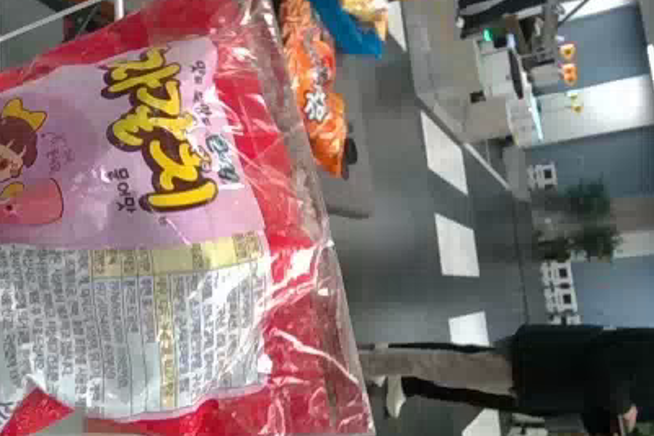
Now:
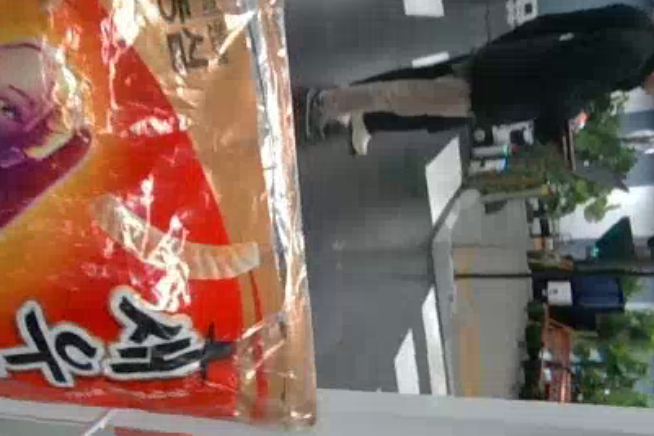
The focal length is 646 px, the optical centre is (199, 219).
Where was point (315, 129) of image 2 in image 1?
hidden
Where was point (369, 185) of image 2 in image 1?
out of view
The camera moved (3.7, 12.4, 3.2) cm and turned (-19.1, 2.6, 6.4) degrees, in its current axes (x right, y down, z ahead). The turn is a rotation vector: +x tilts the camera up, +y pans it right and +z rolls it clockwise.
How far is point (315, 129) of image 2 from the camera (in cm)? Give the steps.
Same point in image 1: hidden, so can't triangulate
Depth by eye ≈ 332.5 cm
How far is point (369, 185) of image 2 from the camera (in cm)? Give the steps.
Same point in image 1: out of view, so can't triangulate
Depth by eye ≈ 393.5 cm
